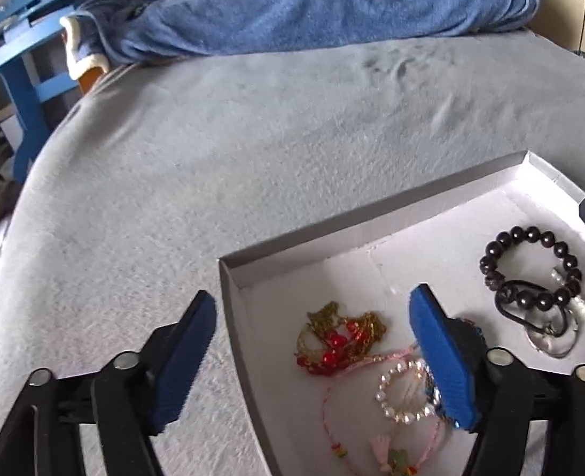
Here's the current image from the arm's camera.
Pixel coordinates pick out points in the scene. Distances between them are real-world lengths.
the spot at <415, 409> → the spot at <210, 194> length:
10.4 inches
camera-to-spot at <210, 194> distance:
12.7 inches
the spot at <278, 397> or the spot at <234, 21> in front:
the spot at <278, 397>
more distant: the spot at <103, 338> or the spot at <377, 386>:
the spot at <103, 338>
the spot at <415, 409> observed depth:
6.3 inches
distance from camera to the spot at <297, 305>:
8.7 inches
